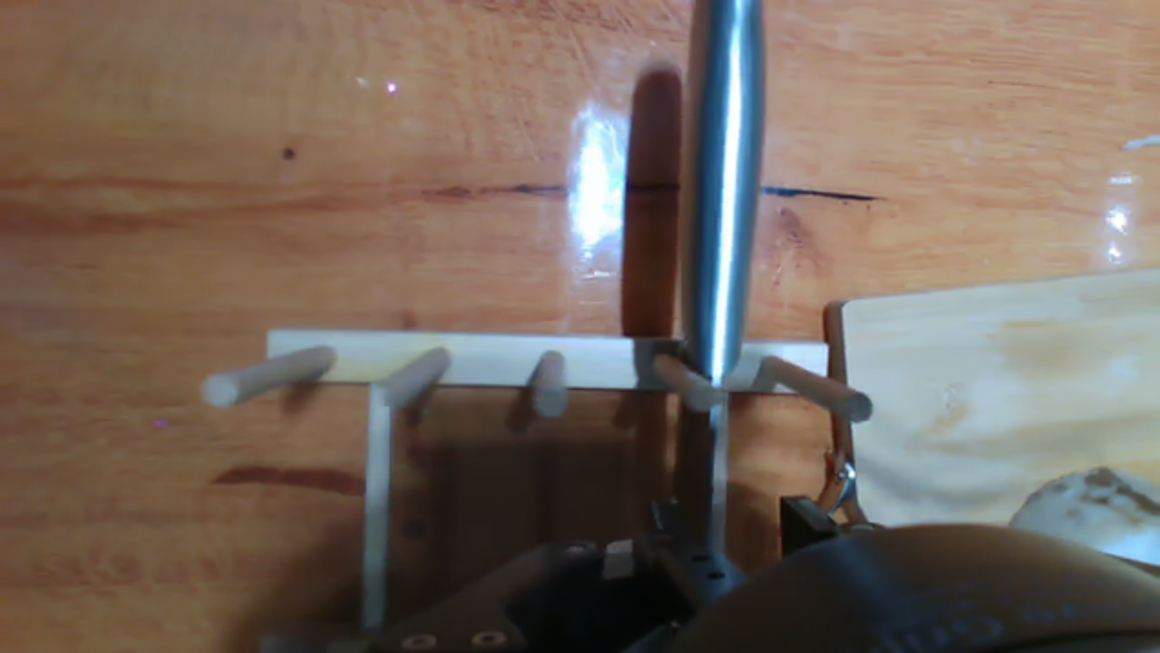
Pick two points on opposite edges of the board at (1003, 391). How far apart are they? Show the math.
Real size ≈ 8.8 cm
Endpoints: (993, 285), (1016, 511)
Size in the image = √((1016 - 993)² + (511 - 285)²) = 227 px
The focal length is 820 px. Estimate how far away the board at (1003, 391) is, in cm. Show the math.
Distance from the camera = focal length × real size / size in the image = 820 × 8.8 / 227 = 31.8 cm
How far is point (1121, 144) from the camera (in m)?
0.337
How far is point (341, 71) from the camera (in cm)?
32.1
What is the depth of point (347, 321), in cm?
32.5
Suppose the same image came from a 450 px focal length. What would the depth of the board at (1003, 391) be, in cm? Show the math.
Distance from the camera = focal length × real size / size in the image = 450 × 8.8 / 227 = 17.4 cm
